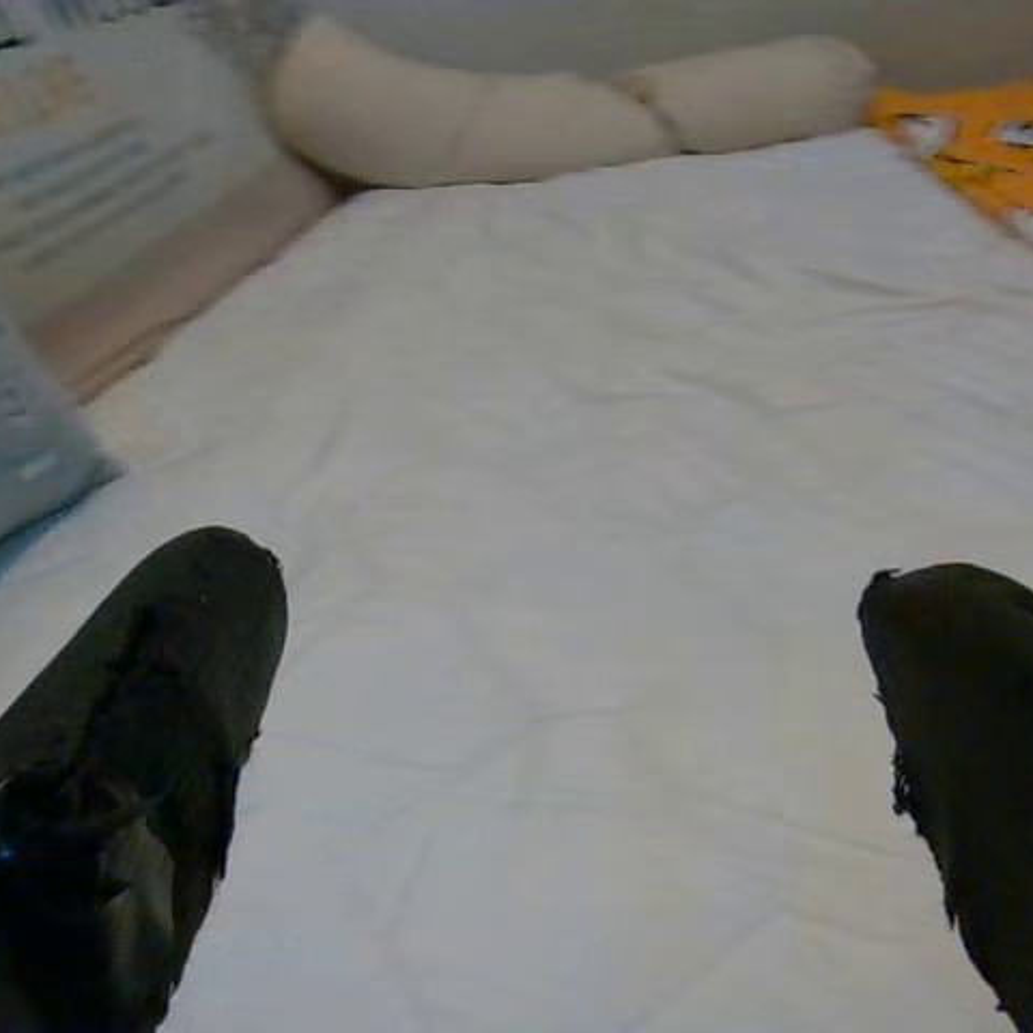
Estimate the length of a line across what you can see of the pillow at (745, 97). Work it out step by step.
Actual size ≈ 28.1 cm
Endpoints: (659, 113), (875, 73)
Apparent size = √((875 - 659)² + (113 - 73)²) = 220 px
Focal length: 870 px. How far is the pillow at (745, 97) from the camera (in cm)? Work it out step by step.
Distance = focal length · actual size / apparent size = 870 · 28.1 / 220 = 111.1 cm
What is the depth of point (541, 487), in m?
0.493
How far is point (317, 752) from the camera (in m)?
0.350
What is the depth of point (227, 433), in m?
0.617
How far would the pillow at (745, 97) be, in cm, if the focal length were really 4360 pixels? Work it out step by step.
Distance = focal length · actual size / apparent size = 4360 · 28.1 / 220 = 556.9 cm
